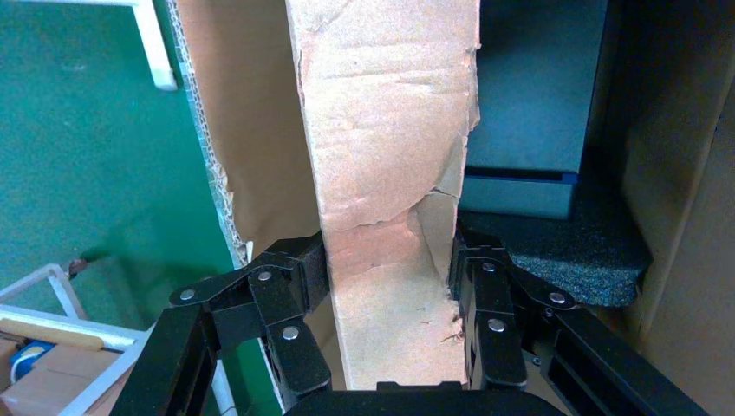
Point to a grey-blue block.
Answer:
(537,96)

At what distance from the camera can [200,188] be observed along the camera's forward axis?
841mm

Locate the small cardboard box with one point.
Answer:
(390, 173)

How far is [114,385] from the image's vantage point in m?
0.717

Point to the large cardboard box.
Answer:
(685, 217)
